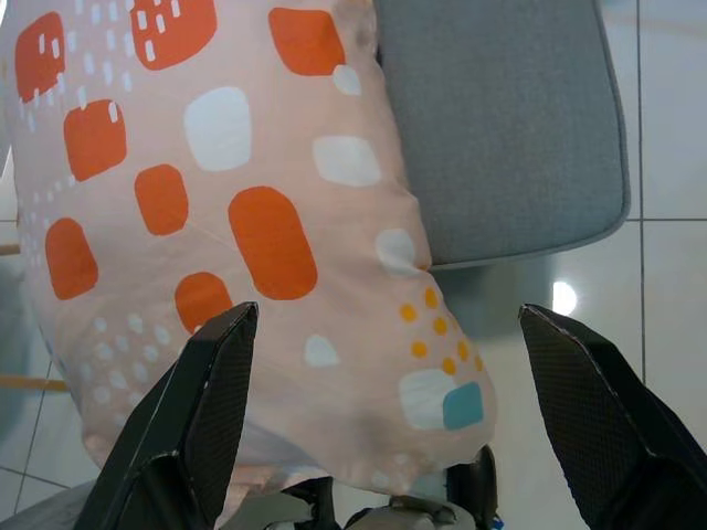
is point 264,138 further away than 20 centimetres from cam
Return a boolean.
true
